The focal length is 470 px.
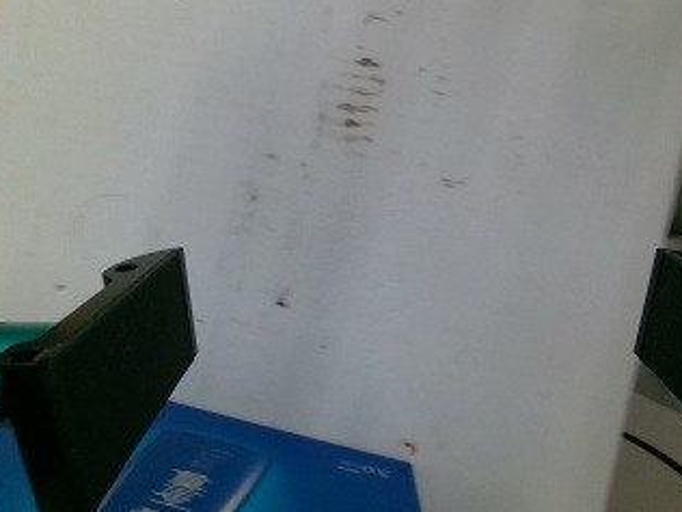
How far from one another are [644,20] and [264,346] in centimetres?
36.2

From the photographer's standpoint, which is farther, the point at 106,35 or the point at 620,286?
the point at 106,35

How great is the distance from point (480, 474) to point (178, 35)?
379 millimetres

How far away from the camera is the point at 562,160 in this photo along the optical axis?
0.326 m

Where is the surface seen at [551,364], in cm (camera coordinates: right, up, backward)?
(15.0, -7.7, -32.4)

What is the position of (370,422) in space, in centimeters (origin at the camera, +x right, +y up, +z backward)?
(2.1, -11.7, -32.9)

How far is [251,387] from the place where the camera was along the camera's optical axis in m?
0.334

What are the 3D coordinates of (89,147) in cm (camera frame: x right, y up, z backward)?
(-17.7, 7.6, -34.3)

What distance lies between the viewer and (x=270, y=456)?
0.284 m

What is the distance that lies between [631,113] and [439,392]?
0.244 meters

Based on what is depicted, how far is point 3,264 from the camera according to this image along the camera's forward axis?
1.130 feet

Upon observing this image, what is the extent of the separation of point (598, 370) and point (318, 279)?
21.1cm

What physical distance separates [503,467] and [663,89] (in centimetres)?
29.6

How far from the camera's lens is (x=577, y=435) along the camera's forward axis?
0.322 metres

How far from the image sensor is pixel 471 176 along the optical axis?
0.329m

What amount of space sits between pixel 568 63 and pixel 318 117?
0.608 ft

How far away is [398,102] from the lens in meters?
0.333

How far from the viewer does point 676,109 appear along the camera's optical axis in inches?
12.68

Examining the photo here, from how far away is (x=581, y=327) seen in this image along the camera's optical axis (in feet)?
1.063
